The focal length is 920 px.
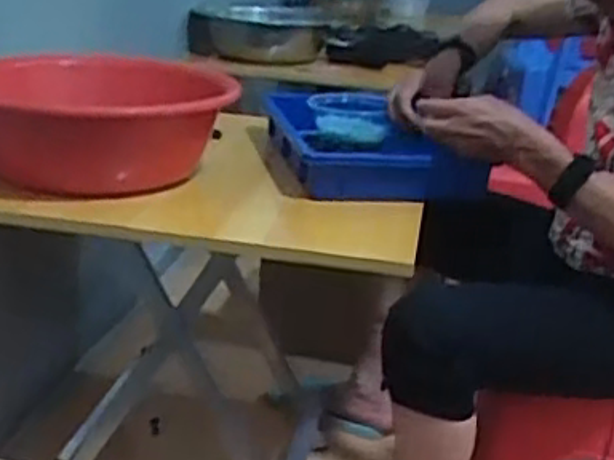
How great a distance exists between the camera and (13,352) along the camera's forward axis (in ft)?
5.160

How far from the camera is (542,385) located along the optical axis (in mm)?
1144

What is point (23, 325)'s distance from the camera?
1536mm

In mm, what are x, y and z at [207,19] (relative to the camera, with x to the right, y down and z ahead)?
(-214, -449, 1953)

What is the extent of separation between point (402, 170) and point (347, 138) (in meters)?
0.222

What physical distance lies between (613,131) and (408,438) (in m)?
0.536

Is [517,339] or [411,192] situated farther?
[411,192]

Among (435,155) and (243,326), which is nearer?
(435,155)

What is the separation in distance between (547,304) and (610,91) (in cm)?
38.7

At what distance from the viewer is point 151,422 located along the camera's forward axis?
1688 mm

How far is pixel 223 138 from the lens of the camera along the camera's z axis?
134.2 cm

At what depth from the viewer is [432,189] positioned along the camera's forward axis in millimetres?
1223

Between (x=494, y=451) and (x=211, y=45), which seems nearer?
(x=494, y=451)

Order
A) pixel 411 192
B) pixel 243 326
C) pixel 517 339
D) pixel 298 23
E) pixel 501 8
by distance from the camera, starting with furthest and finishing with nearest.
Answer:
pixel 298 23 → pixel 243 326 → pixel 501 8 → pixel 411 192 → pixel 517 339

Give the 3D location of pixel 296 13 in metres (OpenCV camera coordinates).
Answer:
(-0.025, -0.522, 2.206)

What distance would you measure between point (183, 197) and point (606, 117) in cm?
64.6

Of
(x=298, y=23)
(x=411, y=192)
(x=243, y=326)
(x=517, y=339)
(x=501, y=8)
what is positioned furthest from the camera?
(x=298, y=23)

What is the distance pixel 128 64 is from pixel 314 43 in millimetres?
1074

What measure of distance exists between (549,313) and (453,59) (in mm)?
472

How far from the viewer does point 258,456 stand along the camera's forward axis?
1736 mm

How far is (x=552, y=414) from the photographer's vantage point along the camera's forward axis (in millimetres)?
1170

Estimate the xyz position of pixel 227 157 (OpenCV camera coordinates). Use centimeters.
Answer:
(-10.9, -10.0, 125.5)

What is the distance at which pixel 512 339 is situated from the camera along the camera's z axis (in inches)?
42.99
